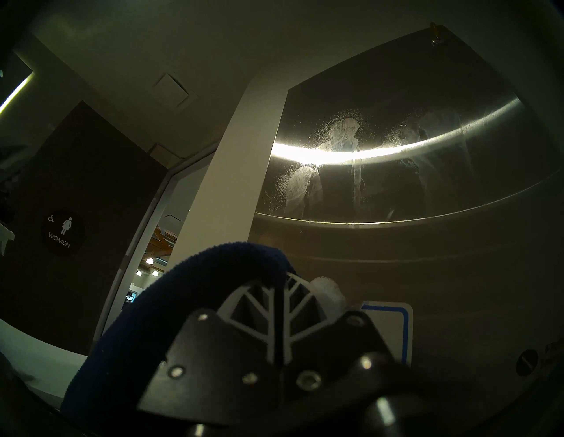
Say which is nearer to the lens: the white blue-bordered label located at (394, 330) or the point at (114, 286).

The white blue-bordered label located at (394, 330)

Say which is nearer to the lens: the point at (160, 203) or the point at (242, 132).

The point at (242, 132)

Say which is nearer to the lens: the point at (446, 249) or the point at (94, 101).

The point at (446, 249)

